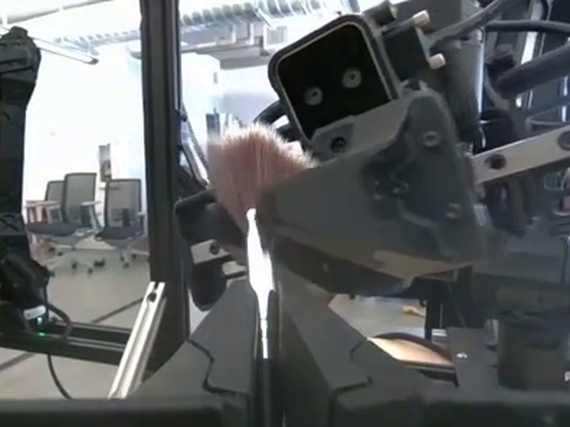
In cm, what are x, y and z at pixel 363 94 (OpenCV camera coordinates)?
(3.3, -5.1, 20.9)

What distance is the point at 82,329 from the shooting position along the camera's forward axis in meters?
0.590

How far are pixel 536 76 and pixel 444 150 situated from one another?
4.7 cm

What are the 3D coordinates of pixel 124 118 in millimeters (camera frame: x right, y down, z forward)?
(-1617, -955, 4528)

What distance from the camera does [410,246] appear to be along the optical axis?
0.513 feet

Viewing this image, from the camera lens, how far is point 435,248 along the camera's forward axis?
161mm

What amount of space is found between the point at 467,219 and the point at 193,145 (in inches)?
15.41

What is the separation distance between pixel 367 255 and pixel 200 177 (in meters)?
0.382

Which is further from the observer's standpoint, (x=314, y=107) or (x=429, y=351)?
(x=429, y=351)

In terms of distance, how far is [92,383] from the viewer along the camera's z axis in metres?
0.490

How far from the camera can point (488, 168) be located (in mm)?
167

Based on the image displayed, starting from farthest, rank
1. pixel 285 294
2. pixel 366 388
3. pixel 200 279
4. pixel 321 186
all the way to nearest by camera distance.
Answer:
pixel 200 279 > pixel 321 186 > pixel 285 294 > pixel 366 388

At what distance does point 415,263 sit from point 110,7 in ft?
16.038

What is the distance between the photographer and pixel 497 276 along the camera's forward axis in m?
0.433

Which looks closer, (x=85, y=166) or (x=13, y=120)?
(x=13, y=120)

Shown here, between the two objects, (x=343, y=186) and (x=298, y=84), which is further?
(x=298, y=84)

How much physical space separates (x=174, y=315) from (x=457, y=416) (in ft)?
1.624

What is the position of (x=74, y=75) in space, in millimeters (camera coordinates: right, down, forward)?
(-2143, -1408, 4504)

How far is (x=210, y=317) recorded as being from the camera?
3.25 inches

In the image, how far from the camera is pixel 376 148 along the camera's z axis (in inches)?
6.20

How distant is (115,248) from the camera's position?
14.112 ft

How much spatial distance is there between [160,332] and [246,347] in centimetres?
46.4

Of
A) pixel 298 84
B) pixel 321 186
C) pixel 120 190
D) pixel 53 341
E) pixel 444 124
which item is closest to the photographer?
pixel 321 186
